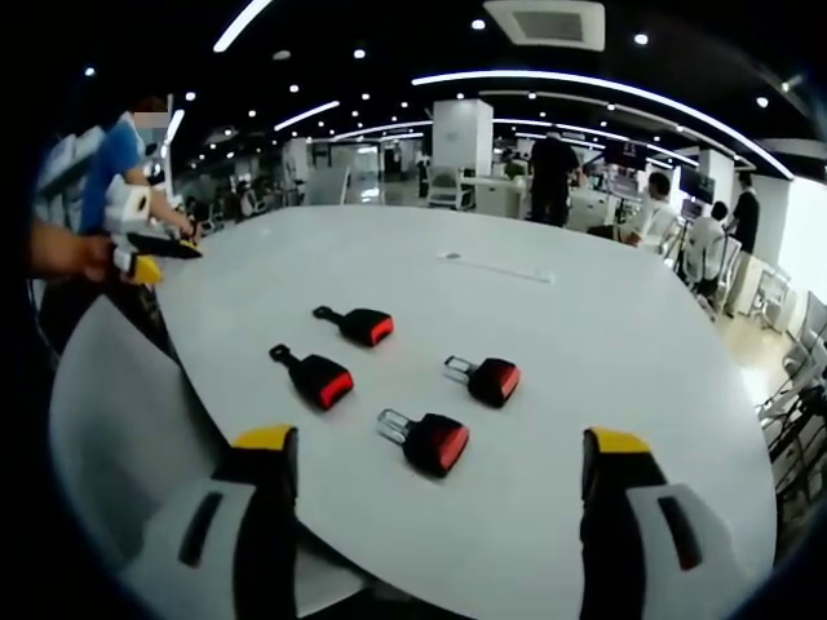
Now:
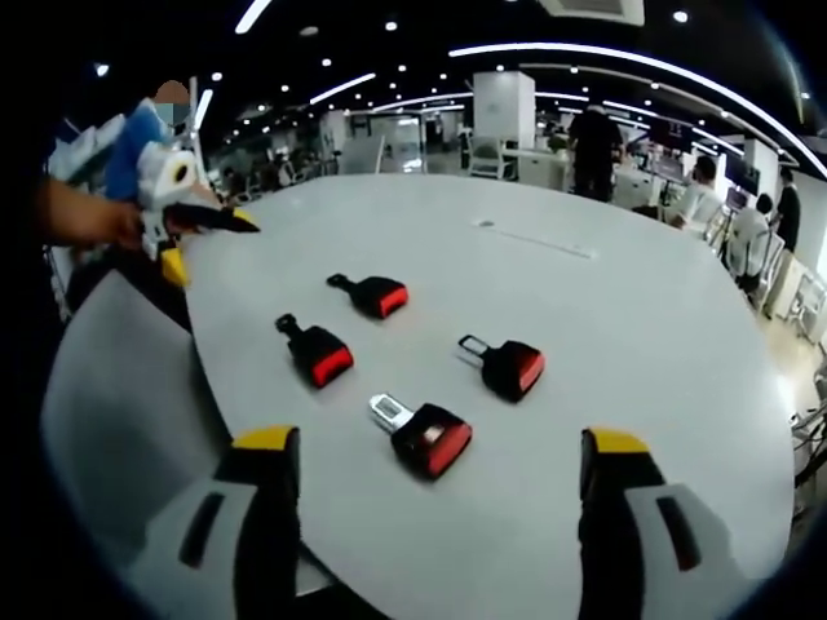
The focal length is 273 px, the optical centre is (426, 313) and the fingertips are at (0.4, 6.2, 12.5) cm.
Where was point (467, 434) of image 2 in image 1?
[465, 436]
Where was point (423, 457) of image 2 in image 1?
[431, 460]
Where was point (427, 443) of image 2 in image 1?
[434, 447]
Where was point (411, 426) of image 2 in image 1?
[417, 434]
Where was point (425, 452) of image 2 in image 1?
[433, 455]
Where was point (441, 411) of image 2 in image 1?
[442, 418]
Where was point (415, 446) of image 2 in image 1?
[423, 450]
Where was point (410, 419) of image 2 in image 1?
[415, 428]
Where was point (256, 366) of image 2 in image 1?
[257, 393]
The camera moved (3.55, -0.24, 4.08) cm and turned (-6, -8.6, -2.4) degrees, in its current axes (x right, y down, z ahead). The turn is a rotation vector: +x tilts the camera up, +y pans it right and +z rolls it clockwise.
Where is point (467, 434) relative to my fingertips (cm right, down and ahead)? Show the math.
In image 1: (465, 436)
Lens distortion: small
Without the rotation = (465, 436) rotated by (6, 8.6, 2.4) degrees = (501, 409)
Parallax in x = 501 − 467 = 34 px
Pixels from centre = 501 − 426 = 75 px
Depth = (focal length × move right − pixels from centre × move ahead) ÷ parallax = (273 × 3.55 − 75 × 4.08) ÷ 34 = (969.15 − 306) ÷ 34 = 663.15 ÷ 34 = 19.5 cm
Right of the camera ≈ 3.1 cm
Down from the camera ≈ 9.4 cm
From the fingertips = (right, down, depth) − fingertips = (3.1, 9.4, 19.5) − (0.4, 6.2, 12.5) = (2.7, 3.2, 7.0) cm
Would the fingertips close on that exact spot? no
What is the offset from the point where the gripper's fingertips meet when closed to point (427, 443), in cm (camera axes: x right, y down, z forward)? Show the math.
In image 1: (434, 447)
Lens distortion: small
Without the rotation = (434, 447) rotated by (6, 8.6, 2.4) degrees = (469, 416)
Parallax in x = 469 − 427 = 42 px
Pixels from centre = 469 − 426 = 43 px
Depth = (focal length × move right − pixels from centre × move ahead) ÷ parallax = (273 × 3.55 − 43 × 4.08) ÷ 42 = (969.15 − 175.44) ÷ 42 = 793.71 ÷ 42 = 18.9 cm
Right of the camera ≈ 0.0 cm
Down from the camera ≈ 9.8 cm
From the fingertips = (right, down, depth) − fingertips = (0.0, 9.8, 18.9) − (0.4, 6.2, 12.5) = (-0.4, 3.6, 6.4) cm
Would the fingertips close on that exact spot? no
